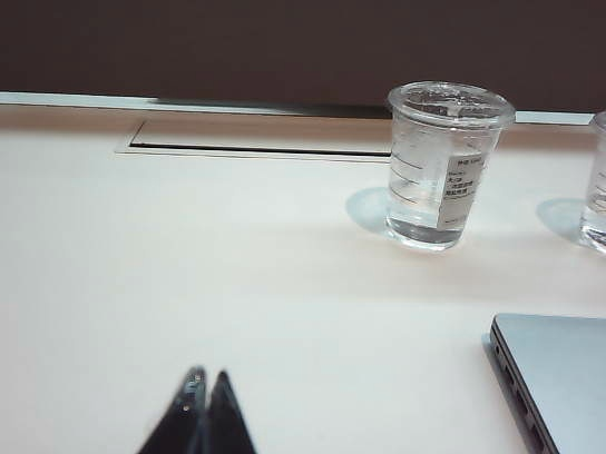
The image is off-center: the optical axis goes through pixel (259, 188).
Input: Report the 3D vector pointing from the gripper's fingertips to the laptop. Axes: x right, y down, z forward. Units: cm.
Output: [17.8, 6.8, 19.3]
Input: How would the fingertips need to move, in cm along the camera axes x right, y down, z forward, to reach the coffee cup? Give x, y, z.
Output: [15.2, -5.1, 29.3]
